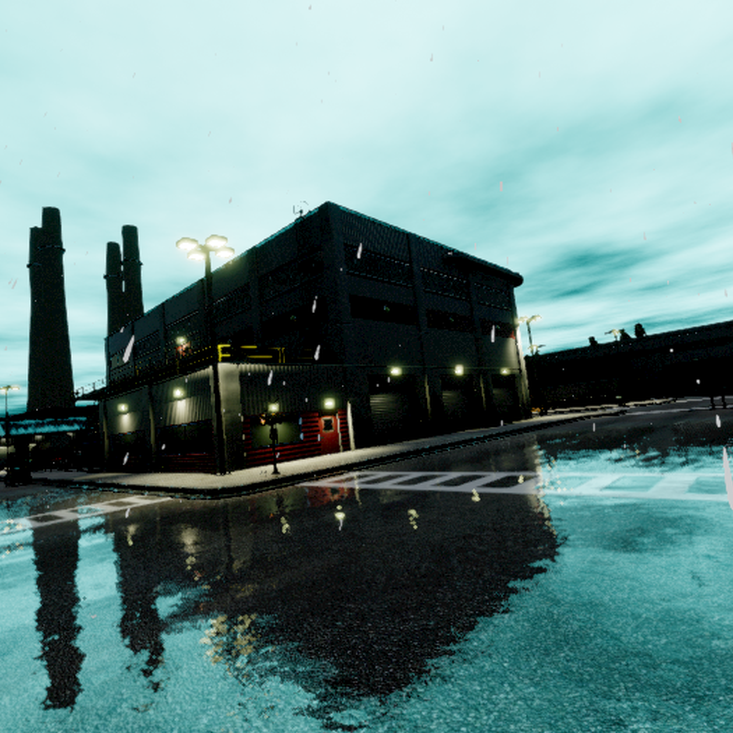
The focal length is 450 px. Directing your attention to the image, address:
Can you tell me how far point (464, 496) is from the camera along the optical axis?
10082 millimetres

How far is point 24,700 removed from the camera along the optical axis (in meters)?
3.51

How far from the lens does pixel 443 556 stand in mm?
6061

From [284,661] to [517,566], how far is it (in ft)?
9.95

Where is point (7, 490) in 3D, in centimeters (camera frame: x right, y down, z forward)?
(-2133, 743, 2595)

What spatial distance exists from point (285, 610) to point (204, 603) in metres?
1.13

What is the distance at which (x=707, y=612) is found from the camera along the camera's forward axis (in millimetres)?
3889

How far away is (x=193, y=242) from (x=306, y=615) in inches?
694

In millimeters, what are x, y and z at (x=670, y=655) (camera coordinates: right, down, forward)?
(2233, 2129, 3309)

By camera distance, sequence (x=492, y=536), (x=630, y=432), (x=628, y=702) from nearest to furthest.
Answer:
(x=628, y=702) → (x=492, y=536) → (x=630, y=432)

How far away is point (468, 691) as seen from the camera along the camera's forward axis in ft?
10.2

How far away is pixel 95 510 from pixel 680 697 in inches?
611

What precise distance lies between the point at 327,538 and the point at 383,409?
69.0ft

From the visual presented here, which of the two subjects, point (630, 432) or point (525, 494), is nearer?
point (525, 494)

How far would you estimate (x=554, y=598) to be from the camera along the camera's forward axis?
444 cm

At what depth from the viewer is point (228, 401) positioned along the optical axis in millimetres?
20023

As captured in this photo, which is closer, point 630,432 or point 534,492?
point 534,492

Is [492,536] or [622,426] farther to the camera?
[622,426]

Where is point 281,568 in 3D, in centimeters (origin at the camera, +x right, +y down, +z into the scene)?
(-120, 285, 621)

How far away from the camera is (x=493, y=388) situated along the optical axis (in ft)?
131

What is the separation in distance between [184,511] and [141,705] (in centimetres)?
929

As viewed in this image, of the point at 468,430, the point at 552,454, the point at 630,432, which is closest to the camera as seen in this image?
the point at 552,454

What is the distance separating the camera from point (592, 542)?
603 cm
